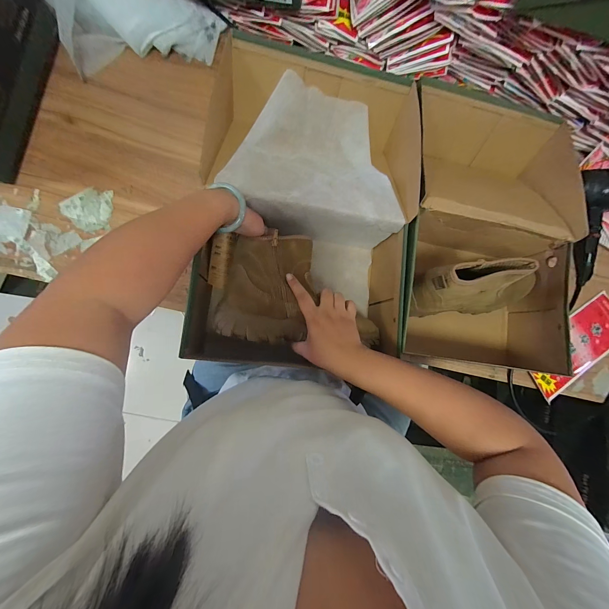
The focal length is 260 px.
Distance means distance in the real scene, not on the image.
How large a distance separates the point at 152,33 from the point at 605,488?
4.310 ft

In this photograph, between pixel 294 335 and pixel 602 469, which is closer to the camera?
pixel 294 335

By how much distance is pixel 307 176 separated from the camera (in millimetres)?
439

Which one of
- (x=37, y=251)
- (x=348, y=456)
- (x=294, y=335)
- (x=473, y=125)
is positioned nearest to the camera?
(x=348, y=456)

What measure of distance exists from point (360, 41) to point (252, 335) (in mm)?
616

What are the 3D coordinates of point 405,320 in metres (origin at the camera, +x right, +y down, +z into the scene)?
(0.157, 0.025, 0.408)

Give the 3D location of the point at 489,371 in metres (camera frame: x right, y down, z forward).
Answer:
(0.399, 0.145, 0.565)

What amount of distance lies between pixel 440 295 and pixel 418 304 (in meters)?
0.054

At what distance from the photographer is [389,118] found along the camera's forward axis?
52.6 centimetres

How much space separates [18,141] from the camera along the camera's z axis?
445 millimetres

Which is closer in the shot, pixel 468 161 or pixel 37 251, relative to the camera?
pixel 37 251

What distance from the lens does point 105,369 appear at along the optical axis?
0.192 meters

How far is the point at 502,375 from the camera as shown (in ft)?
1.851

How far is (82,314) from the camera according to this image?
7.78 inches

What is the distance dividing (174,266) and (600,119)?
92.3 cm

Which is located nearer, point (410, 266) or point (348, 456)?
point (348, 456)

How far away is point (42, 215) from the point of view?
1.512ft

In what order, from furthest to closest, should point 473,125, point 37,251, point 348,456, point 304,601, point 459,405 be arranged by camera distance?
point 473,125
point 37,251
point 459,405
point 348,456
point 304,601

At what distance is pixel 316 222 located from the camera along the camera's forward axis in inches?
17.60

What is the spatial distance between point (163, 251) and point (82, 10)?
1.956 ft

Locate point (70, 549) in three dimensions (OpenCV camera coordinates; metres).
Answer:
(-0.121, 0.126, 0.135)

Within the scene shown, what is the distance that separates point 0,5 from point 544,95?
38.38 inches

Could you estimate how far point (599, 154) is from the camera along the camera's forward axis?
0.622 m
